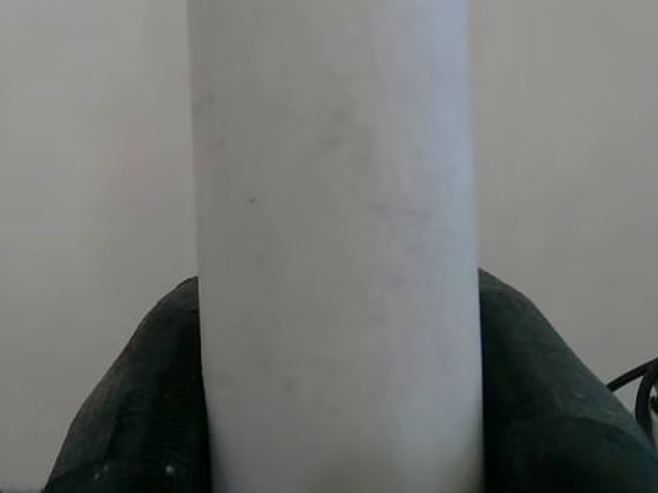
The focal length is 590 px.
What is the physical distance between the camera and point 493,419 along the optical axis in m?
0.066

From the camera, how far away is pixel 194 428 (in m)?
0.063

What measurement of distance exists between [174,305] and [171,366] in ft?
0.041

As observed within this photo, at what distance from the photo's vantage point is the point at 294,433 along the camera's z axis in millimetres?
61

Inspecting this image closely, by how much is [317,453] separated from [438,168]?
0.032m

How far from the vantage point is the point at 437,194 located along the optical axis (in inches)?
2.44

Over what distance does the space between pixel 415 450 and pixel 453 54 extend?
42 mm

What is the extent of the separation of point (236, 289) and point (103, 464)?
0.070 ft

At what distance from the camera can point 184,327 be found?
73 millimetres

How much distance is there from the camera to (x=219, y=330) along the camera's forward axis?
65 mm

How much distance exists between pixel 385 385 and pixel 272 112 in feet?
0.097

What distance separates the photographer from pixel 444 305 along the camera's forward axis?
2.45 inches

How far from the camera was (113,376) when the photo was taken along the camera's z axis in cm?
6.8

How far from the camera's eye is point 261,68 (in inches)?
2.32

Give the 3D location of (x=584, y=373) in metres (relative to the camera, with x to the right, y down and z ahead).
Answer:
(0.027, 0.014, 0.066)

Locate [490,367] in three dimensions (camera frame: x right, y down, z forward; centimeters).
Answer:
(1.8, 1.4, 6.9)

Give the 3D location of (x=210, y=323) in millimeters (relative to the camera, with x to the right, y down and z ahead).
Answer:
(-13, 9, 66)
